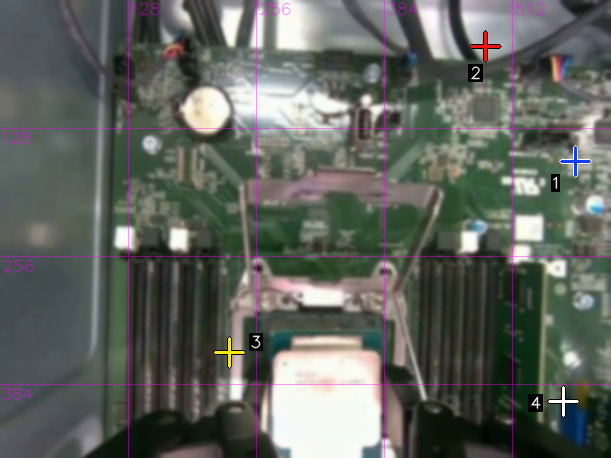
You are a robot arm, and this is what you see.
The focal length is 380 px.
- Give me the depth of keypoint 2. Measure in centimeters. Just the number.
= 18.5
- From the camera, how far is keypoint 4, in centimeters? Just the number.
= 17.1
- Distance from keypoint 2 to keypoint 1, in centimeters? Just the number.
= 7.0
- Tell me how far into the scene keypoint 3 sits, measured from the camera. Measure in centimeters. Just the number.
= 16.3
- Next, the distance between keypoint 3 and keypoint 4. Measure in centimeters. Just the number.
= 15.3
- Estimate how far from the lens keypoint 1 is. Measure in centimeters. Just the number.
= 17.3
